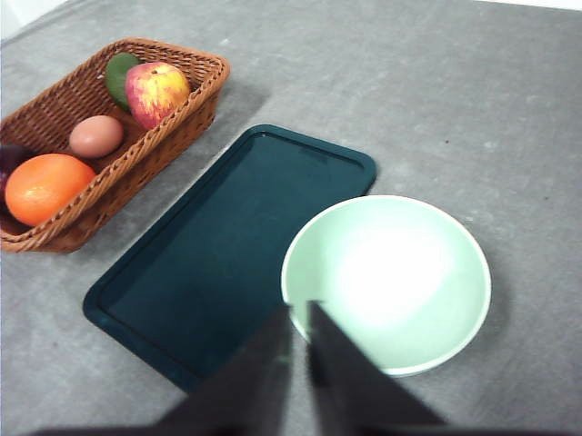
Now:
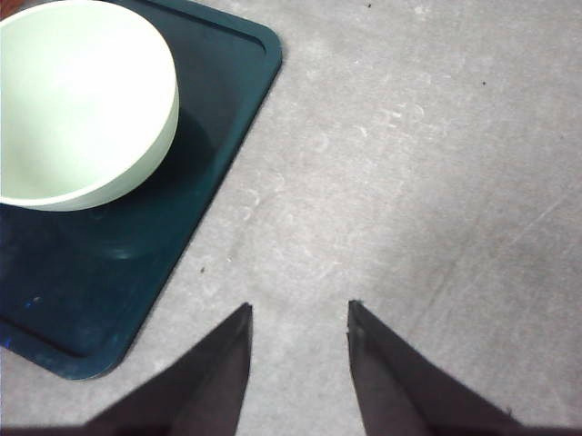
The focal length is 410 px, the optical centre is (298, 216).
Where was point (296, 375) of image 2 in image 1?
hidden
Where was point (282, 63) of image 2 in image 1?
[375, 178]
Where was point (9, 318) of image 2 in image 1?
[155, 343]
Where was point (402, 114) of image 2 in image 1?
[474, 218]
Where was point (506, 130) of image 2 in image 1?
[568, 235]
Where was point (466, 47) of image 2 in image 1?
[529, 172]
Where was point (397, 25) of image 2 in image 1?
[470, 155]
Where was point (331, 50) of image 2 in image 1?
[415, 171]
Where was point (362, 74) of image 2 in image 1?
[440, 188]
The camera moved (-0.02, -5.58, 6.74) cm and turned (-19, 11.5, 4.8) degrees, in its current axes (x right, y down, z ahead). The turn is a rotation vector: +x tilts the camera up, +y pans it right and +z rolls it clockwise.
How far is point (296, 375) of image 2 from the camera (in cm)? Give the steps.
In image 1: hidden, so can't triangulate
Depth ≈ 23.8 cm
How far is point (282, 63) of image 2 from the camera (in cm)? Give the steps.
In image 1: (375, 178)
Lens distortion: small
With the camera's turn undone = (375, 178) rotated by (19, -11.5, -4.8) degrees = (285, 29)
Shift in y = 29 − 63 = -34 px
Pixels from centre = 29 − 216 = -187 px
Depth = (focal length × move down − pixels from centre × move ahead) / shift = (410 × (-5.58) − (-187) × 6.74) / (-34) = (-2287.8 − (-1260.38)) / (-34) = -1027.42 / (-34) = 30.2 cm
